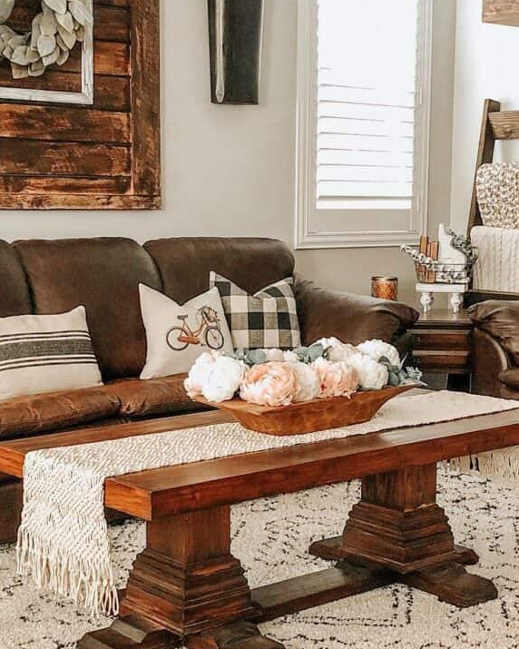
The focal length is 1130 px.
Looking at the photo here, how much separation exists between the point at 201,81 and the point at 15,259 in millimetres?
1292

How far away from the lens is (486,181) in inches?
220

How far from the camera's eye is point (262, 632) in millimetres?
2963

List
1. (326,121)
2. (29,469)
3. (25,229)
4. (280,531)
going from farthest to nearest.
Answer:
(326,121) → (25,229) → (280,531) → (29,469)

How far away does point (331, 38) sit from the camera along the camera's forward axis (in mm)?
5391

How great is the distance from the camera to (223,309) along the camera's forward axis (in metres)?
4.58

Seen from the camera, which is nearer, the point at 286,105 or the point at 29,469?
the point at 29,469

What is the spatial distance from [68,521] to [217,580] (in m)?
0.42

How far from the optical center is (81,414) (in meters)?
3.73

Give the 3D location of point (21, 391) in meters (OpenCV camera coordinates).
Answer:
(-0.81, 0.23, 3.86)

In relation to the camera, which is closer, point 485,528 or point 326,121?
point 485,528

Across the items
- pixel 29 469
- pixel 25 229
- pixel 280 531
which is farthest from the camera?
pixel 25 229

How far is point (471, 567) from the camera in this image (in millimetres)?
3471

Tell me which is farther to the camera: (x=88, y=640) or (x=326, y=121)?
(x=326, y=121)

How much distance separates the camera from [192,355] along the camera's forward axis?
172 inches

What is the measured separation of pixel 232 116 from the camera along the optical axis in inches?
202

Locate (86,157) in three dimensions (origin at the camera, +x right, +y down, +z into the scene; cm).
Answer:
(-72, -69, 467)

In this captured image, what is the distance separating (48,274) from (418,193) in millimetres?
2310

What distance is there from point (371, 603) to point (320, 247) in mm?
2614

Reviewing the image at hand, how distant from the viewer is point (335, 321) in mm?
4695

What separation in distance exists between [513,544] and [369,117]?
2588 millimetres

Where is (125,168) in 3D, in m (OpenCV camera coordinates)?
(-0.57, -0.66, 4.79)

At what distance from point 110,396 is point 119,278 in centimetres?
73
